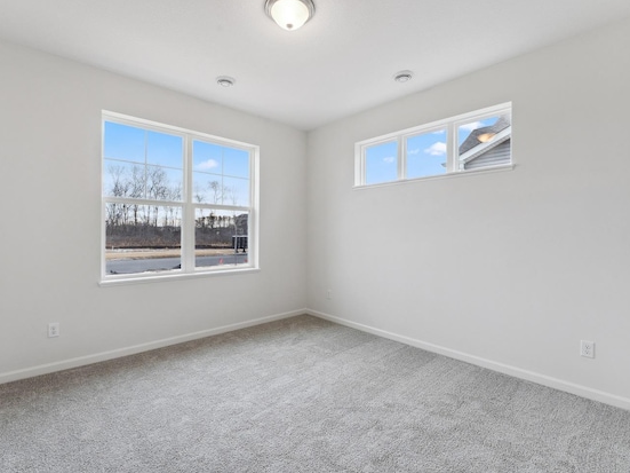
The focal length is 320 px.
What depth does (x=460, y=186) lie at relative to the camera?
10.2 ft

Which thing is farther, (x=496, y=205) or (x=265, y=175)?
(x=265, y=175)

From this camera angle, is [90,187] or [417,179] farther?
[417,179]

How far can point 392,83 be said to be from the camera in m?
3.20

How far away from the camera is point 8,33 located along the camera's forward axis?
237cm

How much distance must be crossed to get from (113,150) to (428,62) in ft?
10.0

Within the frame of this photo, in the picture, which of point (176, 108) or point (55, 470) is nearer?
point (55, 470)

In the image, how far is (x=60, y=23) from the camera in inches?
89.0

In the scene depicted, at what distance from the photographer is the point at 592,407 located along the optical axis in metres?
2.30

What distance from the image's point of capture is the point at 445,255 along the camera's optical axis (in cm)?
322

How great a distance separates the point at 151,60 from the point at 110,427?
282 centimetres

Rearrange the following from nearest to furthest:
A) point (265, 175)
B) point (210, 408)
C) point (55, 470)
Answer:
1. point (55, 470)
2. point (210, 408)
3. point (265, 175)

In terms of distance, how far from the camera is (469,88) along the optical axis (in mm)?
3039

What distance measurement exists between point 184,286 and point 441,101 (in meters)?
3.31

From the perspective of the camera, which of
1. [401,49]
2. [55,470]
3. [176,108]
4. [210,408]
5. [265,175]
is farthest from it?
[265,175]

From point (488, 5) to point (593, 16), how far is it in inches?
31.6

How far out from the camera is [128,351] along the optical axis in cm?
307

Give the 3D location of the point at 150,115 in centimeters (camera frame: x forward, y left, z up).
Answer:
(320, 167, 123)

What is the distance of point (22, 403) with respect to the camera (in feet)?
7.12

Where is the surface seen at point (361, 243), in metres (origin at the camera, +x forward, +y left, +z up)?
(3.98, -0.57, -0.08)

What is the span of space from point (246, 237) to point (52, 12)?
2.72 meters

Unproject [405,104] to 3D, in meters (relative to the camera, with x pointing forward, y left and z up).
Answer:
(3.53, -0.98, 1.44)

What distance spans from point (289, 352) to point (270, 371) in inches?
18.2
